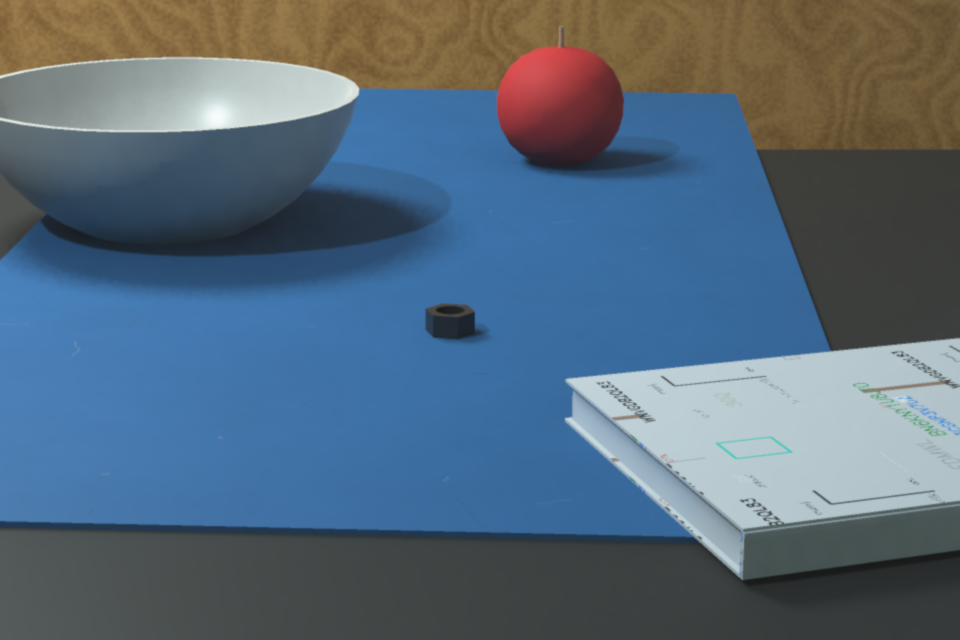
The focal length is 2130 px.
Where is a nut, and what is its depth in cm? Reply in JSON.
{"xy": [450, 321], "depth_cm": 77.1}
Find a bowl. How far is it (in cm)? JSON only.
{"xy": [169, 165], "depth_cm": 84.6}
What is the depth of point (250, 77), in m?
0.99
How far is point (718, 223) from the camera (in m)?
0.94
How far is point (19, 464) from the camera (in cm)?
64.9
